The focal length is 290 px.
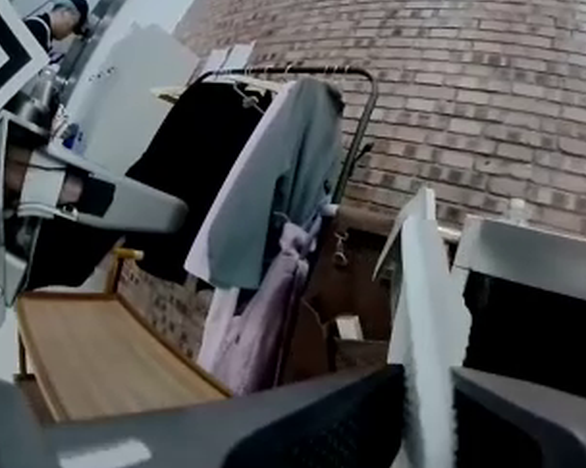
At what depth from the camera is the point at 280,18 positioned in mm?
1539

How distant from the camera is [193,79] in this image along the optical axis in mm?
1893

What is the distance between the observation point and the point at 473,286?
1.158 feet

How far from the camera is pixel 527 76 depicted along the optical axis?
67.8cm

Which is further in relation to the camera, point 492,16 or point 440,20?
point 440,20

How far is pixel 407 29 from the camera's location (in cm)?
100.6

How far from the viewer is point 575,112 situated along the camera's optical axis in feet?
1.858

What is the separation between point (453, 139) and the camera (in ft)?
2.667

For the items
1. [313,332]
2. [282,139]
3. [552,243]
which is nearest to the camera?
[552,243]

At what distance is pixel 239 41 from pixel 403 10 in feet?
3.505

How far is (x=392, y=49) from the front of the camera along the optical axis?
103.0cm

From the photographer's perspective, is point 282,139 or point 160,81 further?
point 160,81

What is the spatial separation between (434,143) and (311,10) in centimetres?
114.1

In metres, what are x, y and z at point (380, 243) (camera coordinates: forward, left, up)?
(0.455, -0.137, -0.016)

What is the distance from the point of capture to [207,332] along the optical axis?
0.832 meters

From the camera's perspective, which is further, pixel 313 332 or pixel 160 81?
pixel 160 81

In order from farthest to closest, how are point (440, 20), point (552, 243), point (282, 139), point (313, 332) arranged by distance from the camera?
point (440, 20) → point (282, 139) → point (313, 332) → point (552, 243)

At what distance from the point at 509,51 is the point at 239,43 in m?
1.556

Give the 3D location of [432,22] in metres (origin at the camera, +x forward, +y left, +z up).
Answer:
(0.941, -0.500, 0.896)

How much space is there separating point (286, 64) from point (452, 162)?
39.67 inches

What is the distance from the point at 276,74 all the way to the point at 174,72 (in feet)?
3.667

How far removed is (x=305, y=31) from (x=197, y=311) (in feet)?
4.773

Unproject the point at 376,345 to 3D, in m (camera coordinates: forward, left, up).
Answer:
(0.394, -0.110, -0.161)
